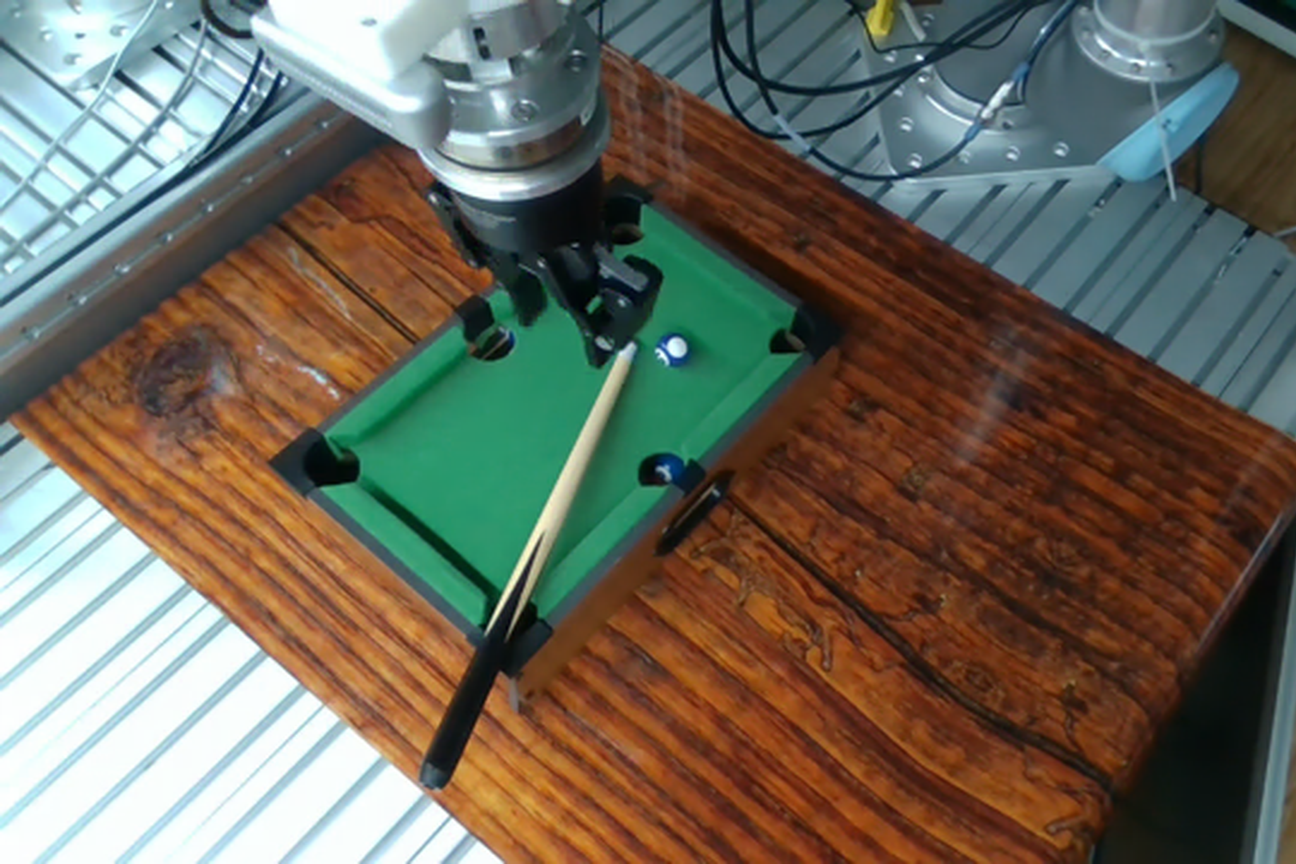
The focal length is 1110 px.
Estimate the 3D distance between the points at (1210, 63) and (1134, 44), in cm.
6.8
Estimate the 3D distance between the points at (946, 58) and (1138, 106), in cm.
20.0
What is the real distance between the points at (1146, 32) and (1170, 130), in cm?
8.6
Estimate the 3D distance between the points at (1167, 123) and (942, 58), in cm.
23.1
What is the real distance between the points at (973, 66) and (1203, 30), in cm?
21.6
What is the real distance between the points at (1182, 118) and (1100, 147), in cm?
7.0
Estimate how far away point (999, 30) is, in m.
0.918
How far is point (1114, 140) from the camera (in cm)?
88.0
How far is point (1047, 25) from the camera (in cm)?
89.4
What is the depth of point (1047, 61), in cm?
89.8
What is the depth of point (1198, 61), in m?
0.825
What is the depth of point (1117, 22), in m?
0.807
